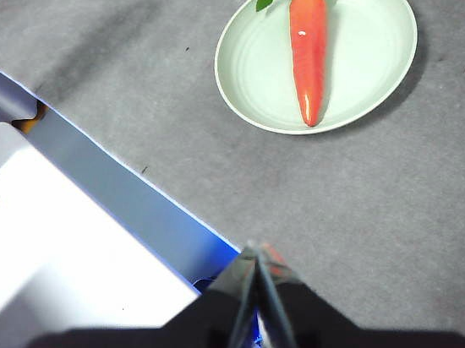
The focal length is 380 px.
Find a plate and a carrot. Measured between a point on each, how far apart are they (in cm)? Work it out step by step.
Plate: at (369, 47), depth ≈ 38.2 cm
Carrot: at (309, 50), depth ≈ 36.5 cm
Difference in the image plane ≈ 6.3 cm
Depth difference = 38.2 - 36.5 = 1.7 cm
Straight-line distance = √(difference in the image plane² + depth difference²) = √(6.3² + 1.7²) = 6.5 cm
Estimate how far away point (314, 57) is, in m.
0.363
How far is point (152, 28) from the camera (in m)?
0.488
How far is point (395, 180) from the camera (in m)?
0.330
